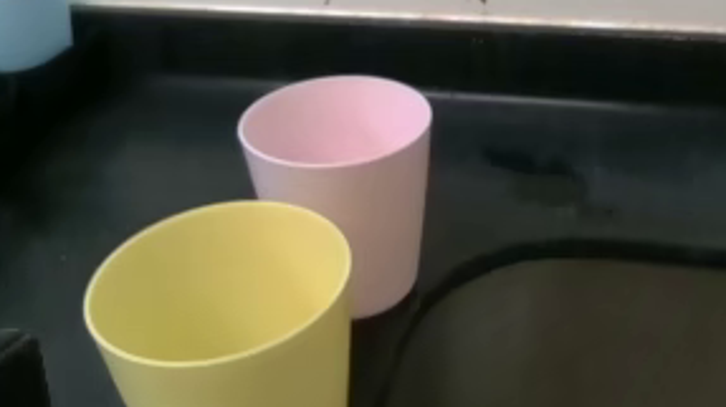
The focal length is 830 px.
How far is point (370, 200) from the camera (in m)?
0.32
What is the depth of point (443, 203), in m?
0.43
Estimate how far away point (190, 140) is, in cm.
49.5
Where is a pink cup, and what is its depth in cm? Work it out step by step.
Location: (335, 132)
Opposite edges: (257, 190), (424, 201)
Size in the image = sqrt((424 - 257)^2 + (201 - 190)^2) = 167 px
Real size ≈ 6.7 cm
Depth = focal length * real size / size in the image = 830 * 6.7 / 167 = 33.3 cm
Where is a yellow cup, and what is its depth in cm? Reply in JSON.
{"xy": [216, 312], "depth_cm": 28.2}
